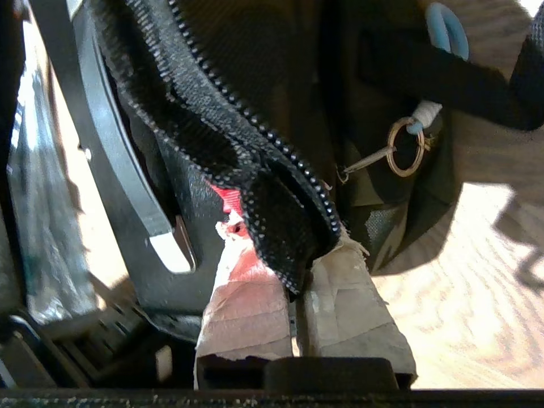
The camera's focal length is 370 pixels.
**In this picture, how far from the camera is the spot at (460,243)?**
0.258 m

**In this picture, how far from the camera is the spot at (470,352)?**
0.277 m

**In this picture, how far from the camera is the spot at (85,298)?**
0.727 m

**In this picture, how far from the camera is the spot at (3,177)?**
0.703 m

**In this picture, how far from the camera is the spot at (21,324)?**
0.411 m

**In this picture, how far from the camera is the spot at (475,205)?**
0.244 m

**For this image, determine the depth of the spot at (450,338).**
0.284 m

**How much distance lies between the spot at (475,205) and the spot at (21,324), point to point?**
0.480 m

